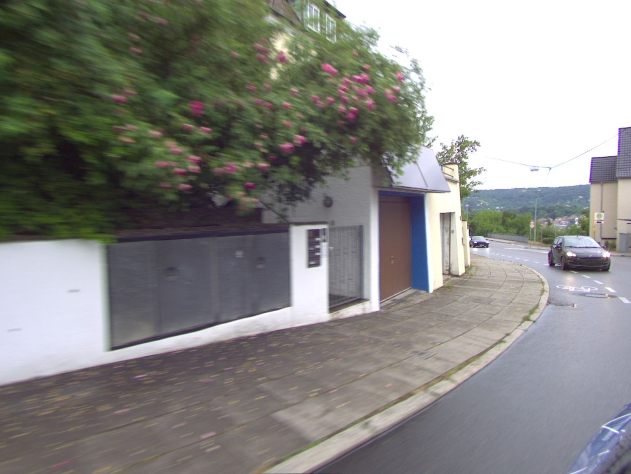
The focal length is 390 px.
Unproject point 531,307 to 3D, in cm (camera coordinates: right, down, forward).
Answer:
(442, 139, 822)

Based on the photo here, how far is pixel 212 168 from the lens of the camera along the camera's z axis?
13.6 ft

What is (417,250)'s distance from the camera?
391 inches

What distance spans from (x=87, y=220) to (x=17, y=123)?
3.68ft

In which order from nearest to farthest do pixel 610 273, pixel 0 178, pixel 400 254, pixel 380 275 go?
pixel 0 178, pixel 380 275, pixel 400 254, pixel 610 273

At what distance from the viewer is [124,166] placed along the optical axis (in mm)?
3504

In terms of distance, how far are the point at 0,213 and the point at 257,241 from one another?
280 cm

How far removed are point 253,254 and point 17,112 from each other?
3026mm

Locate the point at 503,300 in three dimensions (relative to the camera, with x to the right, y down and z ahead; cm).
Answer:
(422, 137, 901)

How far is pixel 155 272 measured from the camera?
431cm

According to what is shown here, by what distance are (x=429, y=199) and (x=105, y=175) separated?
26.1ft

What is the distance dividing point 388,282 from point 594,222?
44413mm

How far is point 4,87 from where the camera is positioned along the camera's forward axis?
9.46 feet

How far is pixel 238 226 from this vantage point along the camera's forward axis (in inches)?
199

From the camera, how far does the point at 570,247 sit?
57.6ft

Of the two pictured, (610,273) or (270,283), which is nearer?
(270,283)

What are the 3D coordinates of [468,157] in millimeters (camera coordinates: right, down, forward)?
(7407, -3725, 19288)

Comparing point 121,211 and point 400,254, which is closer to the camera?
point 121,211

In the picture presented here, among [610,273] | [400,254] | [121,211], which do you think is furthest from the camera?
[610,273]

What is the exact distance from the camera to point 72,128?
320 centimetres

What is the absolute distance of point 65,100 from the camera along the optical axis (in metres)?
3.10

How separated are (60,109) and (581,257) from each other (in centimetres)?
1908

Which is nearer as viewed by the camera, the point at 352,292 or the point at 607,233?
the point at 352,292
